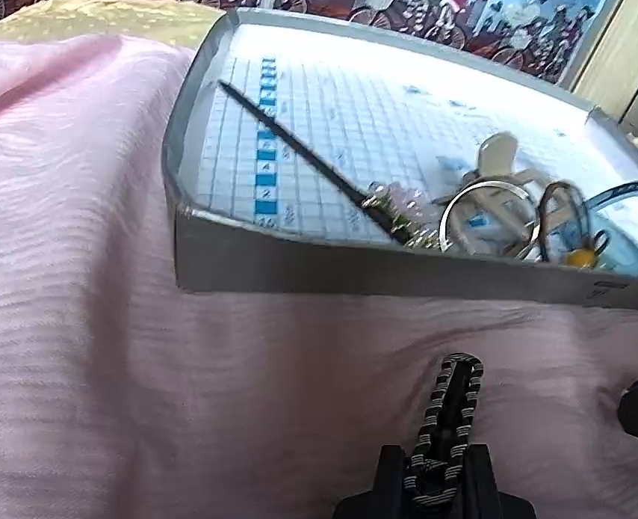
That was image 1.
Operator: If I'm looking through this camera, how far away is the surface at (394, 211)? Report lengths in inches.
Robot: 7.6 inches.
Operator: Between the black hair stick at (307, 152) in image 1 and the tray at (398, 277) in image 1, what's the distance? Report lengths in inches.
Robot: 3.8 inches.
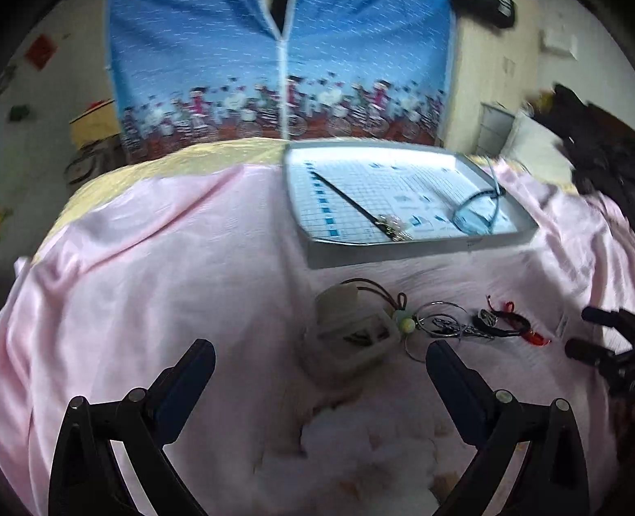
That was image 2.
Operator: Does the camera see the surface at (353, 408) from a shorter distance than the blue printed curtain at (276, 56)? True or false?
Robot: True.
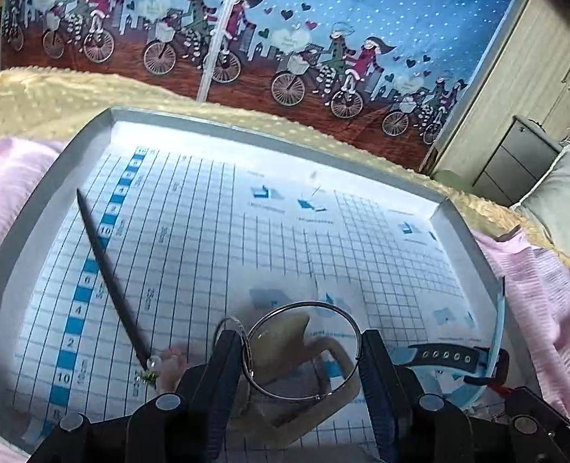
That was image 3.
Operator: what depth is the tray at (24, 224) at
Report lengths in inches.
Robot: 5.6 inches.
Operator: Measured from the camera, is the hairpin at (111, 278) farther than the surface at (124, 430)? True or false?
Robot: True.
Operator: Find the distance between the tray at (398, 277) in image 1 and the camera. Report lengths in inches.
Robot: 6.4 inches.
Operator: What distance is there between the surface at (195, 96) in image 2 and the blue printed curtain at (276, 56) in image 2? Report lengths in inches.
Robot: 13.8 inches.
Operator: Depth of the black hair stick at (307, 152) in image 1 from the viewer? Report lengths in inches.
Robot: 9.0 inches.
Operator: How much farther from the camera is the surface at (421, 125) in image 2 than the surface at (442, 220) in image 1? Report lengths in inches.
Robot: 31.6 inches.
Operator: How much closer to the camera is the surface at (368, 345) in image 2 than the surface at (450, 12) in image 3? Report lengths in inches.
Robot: 21.8 inches.
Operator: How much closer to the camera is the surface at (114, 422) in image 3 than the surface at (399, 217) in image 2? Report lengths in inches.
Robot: 8.7 inches.
